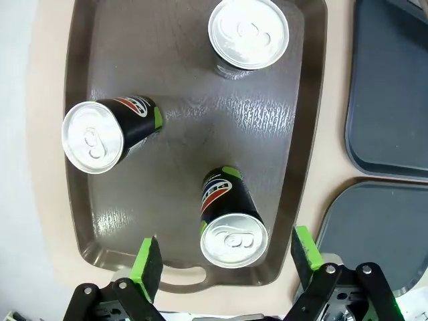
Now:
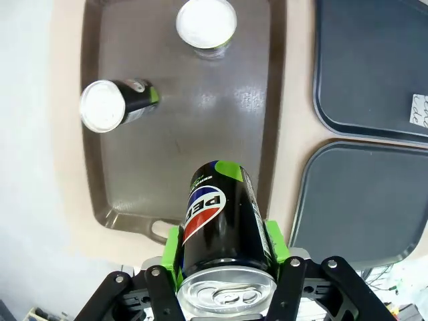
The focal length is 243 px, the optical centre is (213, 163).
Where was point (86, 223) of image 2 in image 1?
[71, 256]
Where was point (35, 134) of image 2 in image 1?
[12, 151]
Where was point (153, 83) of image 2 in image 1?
[155, 101]
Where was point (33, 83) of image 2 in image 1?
[11, 90]
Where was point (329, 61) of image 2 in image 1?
[364, 90]
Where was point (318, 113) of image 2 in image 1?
[348, 149]
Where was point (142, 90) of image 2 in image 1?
[145, 114]
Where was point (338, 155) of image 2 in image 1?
[362, 194]
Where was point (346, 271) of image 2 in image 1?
on the gripper
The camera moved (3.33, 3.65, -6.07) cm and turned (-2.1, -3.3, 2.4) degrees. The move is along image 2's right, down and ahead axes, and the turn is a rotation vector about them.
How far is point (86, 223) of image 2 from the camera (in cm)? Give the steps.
Match in image 1: (71, 256)
Lens distortion: too large to triangulate
Estimated depth ≈ 41.2 cm
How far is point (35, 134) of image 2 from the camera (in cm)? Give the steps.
Match in image 1: (12, 151)
Lens distortion: too large to triangulate
Estimated depth ≈ 35.8 cm
